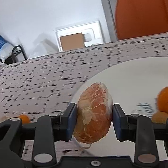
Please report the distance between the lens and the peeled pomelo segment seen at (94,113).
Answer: roughly 12.6 centimetres
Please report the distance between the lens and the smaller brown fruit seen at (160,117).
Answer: roughly 18.9 centimetres
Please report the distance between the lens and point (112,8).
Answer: roughly 155.4 centimetres
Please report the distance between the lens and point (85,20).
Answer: roughly 169.2 centimetres
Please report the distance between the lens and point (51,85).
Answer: roughly 38.0 centimetres
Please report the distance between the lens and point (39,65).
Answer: roughly 50.6 centimetres
